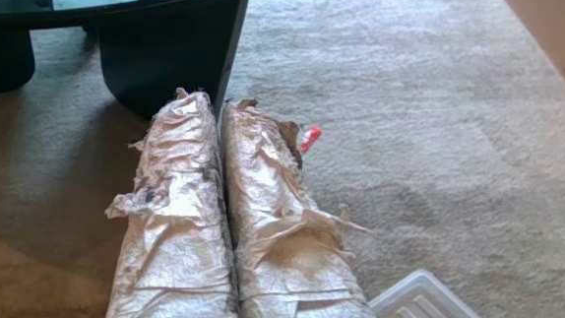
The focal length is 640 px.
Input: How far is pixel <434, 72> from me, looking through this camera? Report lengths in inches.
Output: It's roughly 51.1 inches from the lens.
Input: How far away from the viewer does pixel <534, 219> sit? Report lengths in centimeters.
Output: 105.4 centimeters or so.
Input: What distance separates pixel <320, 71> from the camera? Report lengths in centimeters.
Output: 125.9 centimeters, roughly.
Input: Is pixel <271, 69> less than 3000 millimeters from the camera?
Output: Yes
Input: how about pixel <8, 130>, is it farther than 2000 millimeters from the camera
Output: No
